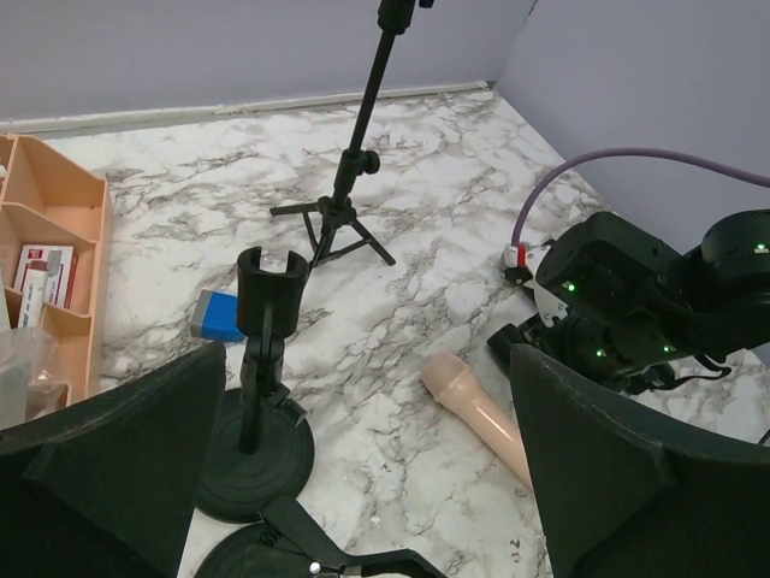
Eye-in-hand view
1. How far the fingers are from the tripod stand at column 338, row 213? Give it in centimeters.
Approximately 33.3cm.
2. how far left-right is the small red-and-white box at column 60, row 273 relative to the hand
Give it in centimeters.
Left by 27.4cm.
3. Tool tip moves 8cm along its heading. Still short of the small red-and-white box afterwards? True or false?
True.
